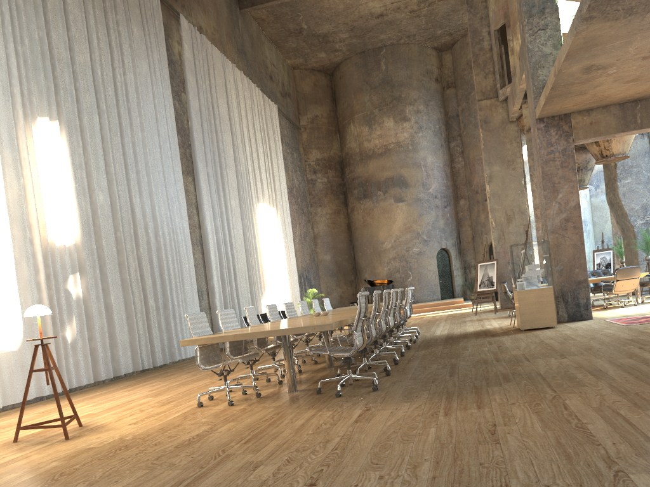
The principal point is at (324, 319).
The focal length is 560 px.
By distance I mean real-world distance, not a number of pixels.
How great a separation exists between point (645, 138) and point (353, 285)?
1377 centimetres

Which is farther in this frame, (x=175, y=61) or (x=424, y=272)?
(x=424, y=272)

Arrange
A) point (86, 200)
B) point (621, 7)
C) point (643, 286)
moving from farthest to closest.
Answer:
1. point (643, 286)
2. point (86, 200)
3. point (621, 7)

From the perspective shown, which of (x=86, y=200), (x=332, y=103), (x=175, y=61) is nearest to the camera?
(x=86, y=200)

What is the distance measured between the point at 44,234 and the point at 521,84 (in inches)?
454

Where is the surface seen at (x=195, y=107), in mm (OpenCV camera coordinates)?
(-3351, -5489, 14471)

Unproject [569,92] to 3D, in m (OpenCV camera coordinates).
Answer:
(3.97, -3.69, 9.08)

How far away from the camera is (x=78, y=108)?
9869 mm

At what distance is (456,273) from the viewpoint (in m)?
25.1

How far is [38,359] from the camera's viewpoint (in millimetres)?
8217

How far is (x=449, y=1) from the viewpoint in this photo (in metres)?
21.0

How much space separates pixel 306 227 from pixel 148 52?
12.6 meters

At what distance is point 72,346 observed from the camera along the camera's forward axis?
900cm

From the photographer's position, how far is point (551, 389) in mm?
4723

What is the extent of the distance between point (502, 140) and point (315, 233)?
34.3ft

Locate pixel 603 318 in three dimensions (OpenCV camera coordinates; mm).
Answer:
(5179, -4, 10355)

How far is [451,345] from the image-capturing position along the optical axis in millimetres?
8982

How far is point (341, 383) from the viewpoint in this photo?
18.5 feet

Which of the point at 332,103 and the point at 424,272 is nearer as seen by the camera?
the point at 424,272

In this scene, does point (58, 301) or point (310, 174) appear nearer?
point (58, 301)

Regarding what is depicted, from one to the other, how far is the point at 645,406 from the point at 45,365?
5.13 metres

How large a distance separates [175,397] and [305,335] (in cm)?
228

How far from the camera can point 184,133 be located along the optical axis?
14030mm
